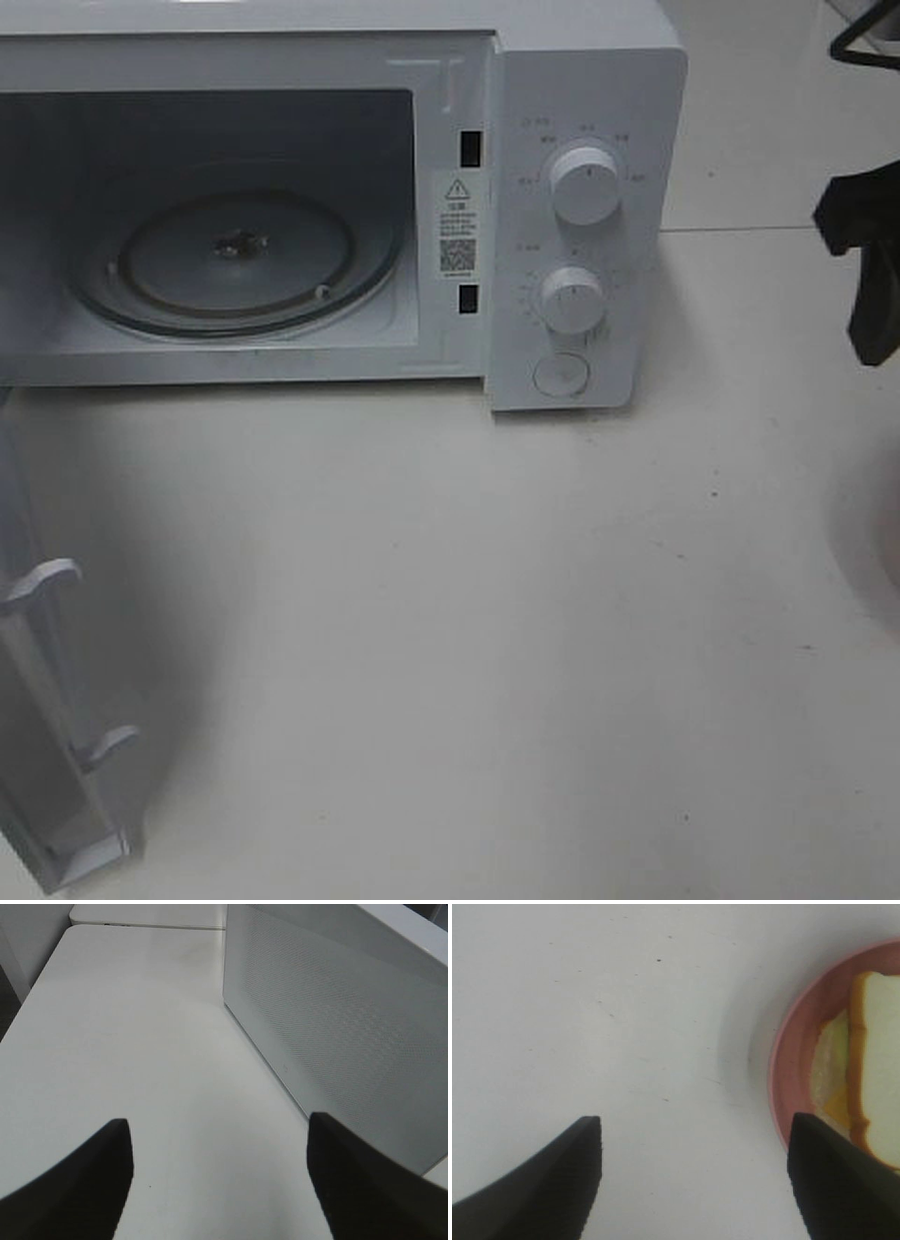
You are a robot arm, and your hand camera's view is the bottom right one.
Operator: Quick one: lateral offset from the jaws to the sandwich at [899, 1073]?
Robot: Right 13.4cm
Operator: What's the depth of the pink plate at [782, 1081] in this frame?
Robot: 28.9cm
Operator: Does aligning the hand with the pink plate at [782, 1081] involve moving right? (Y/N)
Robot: Y
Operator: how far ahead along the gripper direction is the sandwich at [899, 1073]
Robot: 11.9cm
